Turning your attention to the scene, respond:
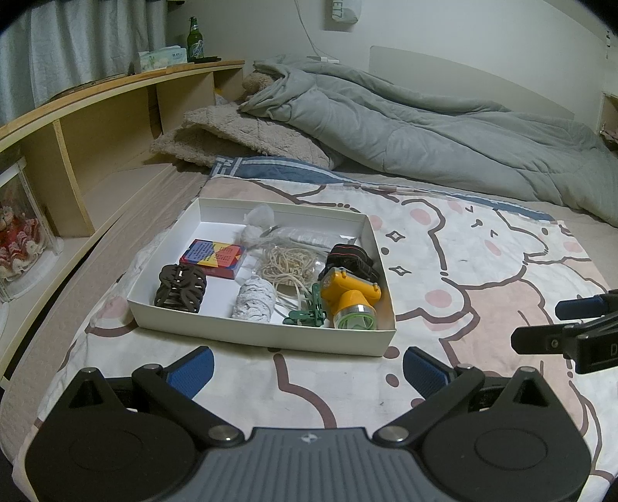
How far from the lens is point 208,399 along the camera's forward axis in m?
0.275

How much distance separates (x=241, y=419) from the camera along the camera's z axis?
0.858ft

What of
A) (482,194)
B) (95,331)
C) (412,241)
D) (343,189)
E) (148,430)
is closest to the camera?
(148,430)

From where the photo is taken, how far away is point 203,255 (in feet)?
1.367

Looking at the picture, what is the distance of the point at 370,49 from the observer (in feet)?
3.095

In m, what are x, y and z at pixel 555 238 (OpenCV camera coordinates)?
(0.663, -0.119, 0.558)

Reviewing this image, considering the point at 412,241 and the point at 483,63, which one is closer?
the point at 412,241

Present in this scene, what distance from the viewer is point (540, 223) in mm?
592

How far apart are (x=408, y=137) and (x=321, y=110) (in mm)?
275

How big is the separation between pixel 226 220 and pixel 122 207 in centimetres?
27.1

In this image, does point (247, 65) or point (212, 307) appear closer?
point (212, 307)

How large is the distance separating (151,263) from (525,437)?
41.8 centimetres

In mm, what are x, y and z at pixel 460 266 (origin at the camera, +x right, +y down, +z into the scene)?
(276, -29, 474)

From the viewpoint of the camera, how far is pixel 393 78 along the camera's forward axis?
1.008m

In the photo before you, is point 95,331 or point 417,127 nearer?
point 95,331

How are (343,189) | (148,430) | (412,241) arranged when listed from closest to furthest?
(148,430), (412,241), (343,189)

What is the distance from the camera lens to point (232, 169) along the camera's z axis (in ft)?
2.211

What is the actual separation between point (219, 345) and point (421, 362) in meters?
0.267

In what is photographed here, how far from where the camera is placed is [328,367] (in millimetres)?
320

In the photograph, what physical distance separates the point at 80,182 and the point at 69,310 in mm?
509

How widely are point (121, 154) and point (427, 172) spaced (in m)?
0.997

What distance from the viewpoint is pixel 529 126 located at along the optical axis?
81.7 centimetres

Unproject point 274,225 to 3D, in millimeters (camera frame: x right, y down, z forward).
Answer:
(-64, -105, 527)
